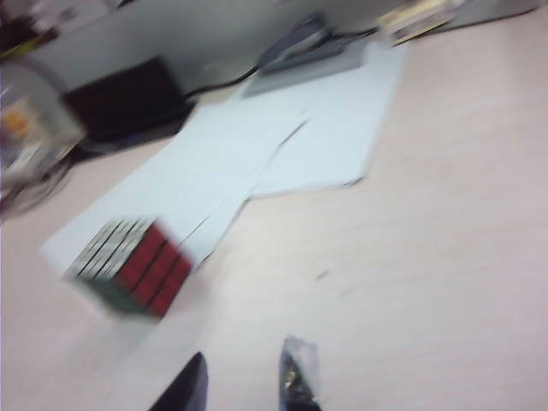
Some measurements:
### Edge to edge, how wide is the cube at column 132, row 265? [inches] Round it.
3

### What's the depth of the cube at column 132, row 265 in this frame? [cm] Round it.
28

